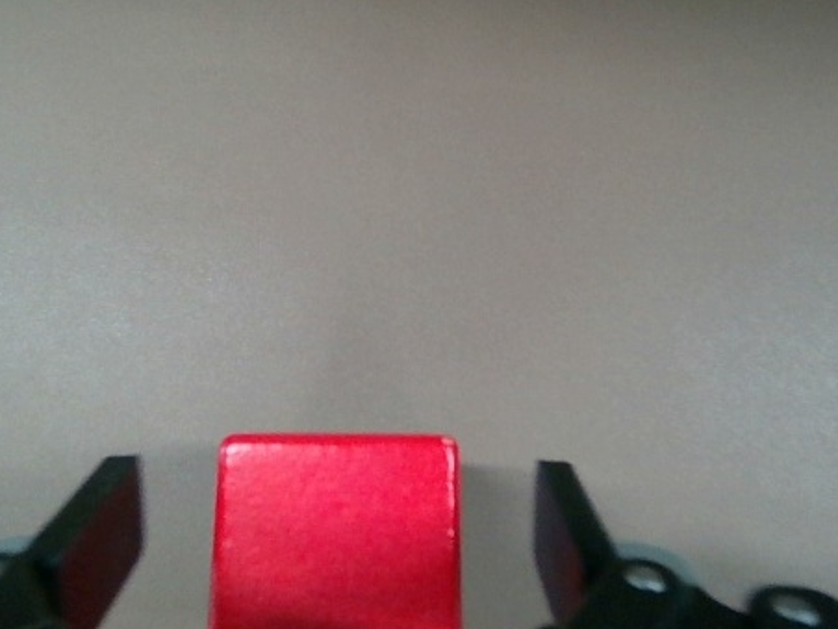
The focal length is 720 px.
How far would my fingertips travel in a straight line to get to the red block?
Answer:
~1.6 centimeters
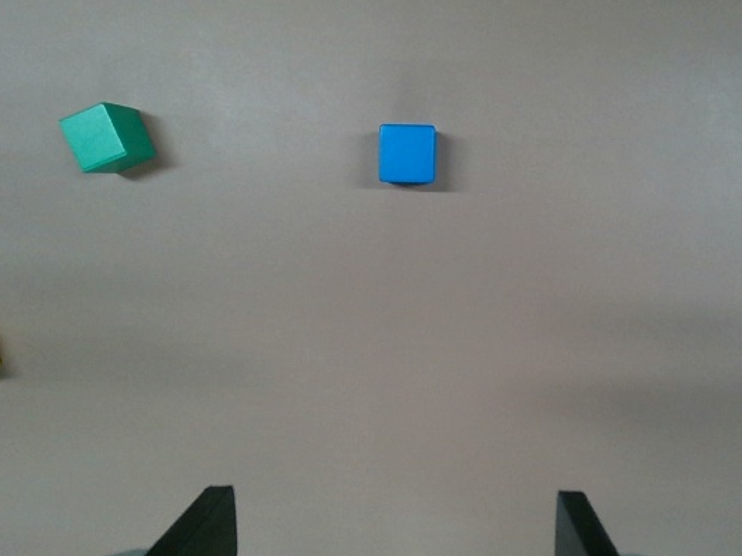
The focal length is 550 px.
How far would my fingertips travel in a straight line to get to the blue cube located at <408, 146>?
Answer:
~37.1 centimeters
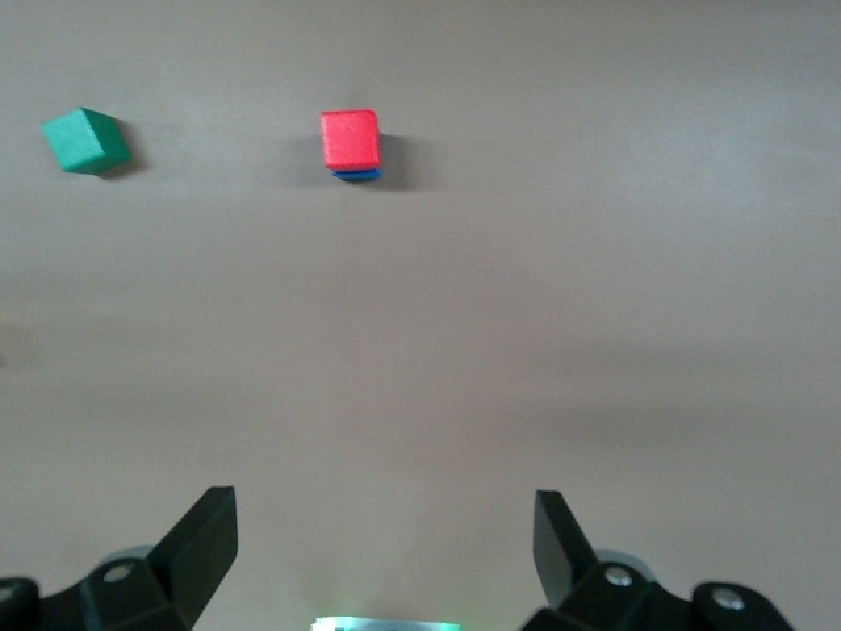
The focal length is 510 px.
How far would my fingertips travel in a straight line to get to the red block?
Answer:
~38.5 centimeters
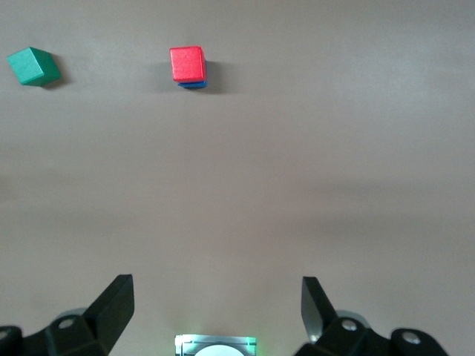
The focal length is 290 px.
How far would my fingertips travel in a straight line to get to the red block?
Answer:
~38.4 centimeters
